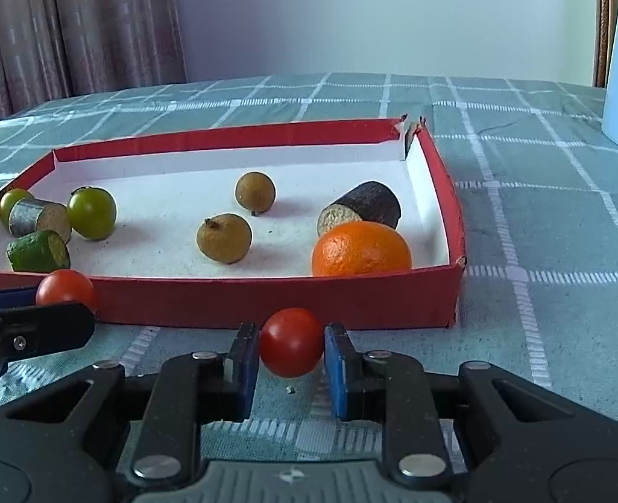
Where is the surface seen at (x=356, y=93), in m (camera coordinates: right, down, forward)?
(0.061, -0.199, 0.545)

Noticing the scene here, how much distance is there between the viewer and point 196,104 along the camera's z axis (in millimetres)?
546

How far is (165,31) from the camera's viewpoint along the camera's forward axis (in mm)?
1289

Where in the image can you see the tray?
(272, 301)

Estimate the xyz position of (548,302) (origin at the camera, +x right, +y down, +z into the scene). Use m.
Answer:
(0.121, 0.027, 0.205)

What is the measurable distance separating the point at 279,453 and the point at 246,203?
176 mm

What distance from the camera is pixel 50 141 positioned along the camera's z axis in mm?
499

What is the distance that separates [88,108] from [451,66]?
85.1cm

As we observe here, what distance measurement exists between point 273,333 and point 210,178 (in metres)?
0.23

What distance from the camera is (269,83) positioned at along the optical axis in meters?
0.63

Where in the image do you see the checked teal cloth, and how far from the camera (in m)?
[597,247], 0.237 m

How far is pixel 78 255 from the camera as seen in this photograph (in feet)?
0.88

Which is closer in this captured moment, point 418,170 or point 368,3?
point 418,170

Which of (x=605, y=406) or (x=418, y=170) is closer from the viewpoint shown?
(x=605, y=406)

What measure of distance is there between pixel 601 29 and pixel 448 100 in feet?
1.86

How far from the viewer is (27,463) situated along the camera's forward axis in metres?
0.05

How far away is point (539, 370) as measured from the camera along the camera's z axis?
17.0cm

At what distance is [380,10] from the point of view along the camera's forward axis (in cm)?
102.3

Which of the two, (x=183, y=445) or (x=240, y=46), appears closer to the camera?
(x=183, y=445)
